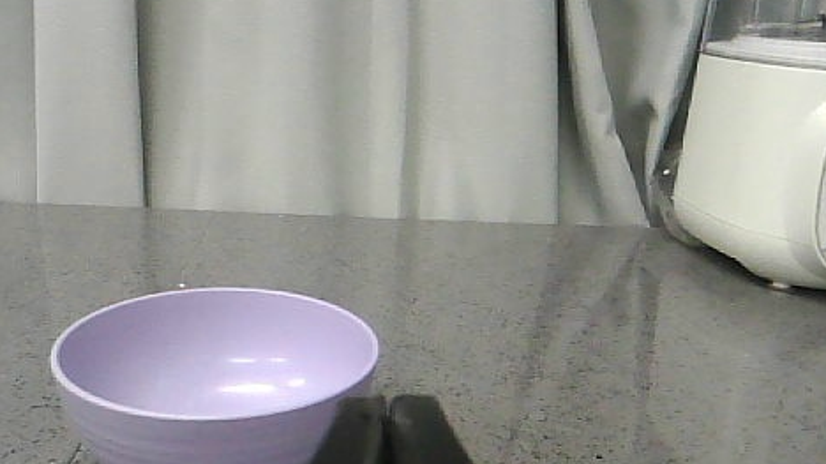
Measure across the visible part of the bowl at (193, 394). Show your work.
Physical size: about 11.3 cm
Opposite edges: (62, 394), (364, 394)
Size in pixels = 364 - 62 = 302 px
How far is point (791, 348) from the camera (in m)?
0.559
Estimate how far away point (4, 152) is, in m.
0.789
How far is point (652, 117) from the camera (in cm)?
83.1
